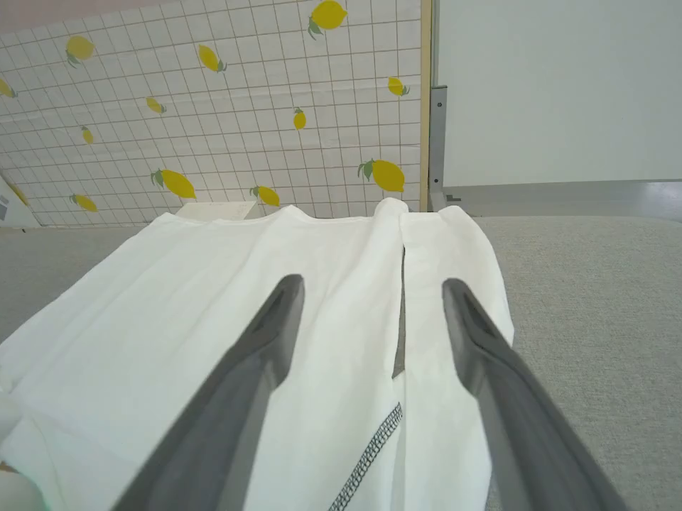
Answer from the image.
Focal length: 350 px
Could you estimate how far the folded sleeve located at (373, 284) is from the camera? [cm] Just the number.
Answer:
31.0
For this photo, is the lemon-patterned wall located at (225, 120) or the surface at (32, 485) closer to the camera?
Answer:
surface at (32, 485)
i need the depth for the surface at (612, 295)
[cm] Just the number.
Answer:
28.0
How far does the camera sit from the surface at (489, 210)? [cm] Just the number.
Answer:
108.5
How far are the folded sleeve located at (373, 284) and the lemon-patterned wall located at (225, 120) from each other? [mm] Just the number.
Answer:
744
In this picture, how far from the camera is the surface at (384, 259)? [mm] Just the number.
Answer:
341
